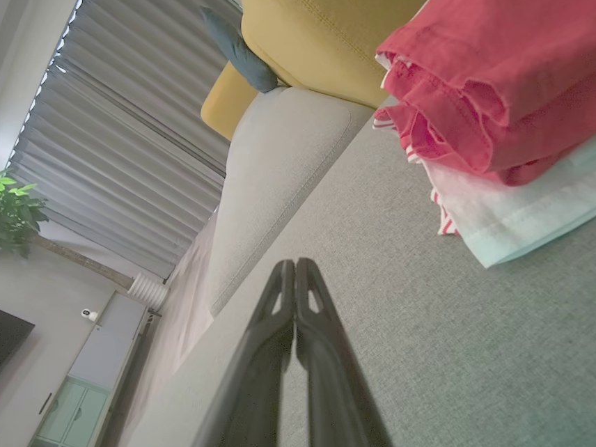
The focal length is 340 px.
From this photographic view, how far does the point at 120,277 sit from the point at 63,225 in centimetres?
105.4

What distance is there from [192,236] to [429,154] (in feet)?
13.762

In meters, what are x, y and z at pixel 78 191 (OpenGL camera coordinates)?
(-2.441, 0.360, -3.769)

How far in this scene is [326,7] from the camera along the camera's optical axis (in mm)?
504

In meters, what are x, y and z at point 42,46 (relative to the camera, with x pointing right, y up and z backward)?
(-2.417, 1.682, -3.220)

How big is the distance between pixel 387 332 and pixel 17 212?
3843 mm

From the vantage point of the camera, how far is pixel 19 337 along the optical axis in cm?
244.7

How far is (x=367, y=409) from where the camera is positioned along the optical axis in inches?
2.30

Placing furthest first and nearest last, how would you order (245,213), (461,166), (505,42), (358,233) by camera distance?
(245,213) > (358,233) > (461,166) > (505,42)

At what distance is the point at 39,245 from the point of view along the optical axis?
10.989ft

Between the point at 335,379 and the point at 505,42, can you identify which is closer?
the point at 335,379

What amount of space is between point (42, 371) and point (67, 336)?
381 mm

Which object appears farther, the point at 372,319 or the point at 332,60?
the point at 332,60

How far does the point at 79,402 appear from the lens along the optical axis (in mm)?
2092

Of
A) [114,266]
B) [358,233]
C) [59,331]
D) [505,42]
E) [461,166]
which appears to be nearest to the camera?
[505,42]

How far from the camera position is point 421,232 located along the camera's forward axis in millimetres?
225

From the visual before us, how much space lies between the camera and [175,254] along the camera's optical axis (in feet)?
13.869

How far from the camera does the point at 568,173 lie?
0.520ft

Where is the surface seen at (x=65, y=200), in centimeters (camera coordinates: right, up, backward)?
(-260.4, 25.4, -377.7)

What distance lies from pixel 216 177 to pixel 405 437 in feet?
12.700

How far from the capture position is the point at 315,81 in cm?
95.4

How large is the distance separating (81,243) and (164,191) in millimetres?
1112

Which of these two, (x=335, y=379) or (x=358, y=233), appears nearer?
(x=335, y=379)
